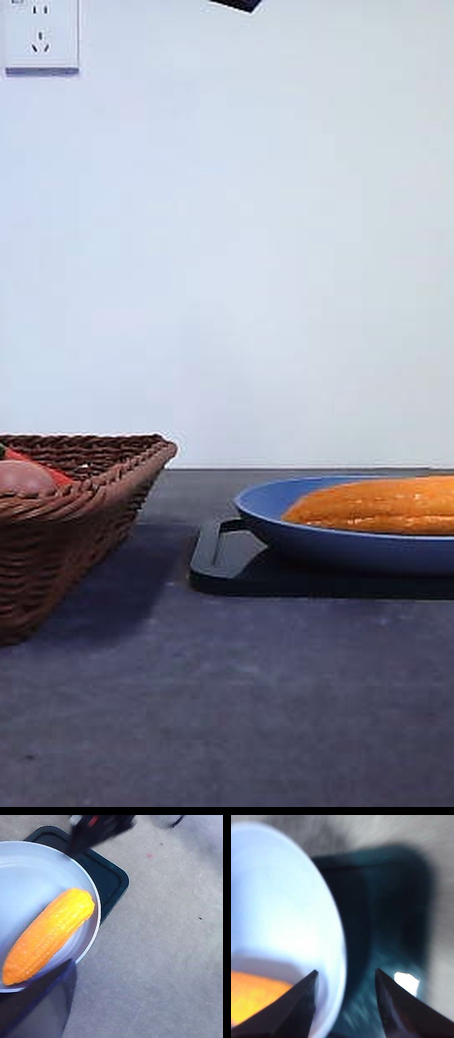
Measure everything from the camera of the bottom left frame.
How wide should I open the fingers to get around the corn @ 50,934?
5 cm

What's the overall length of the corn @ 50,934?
14 cm

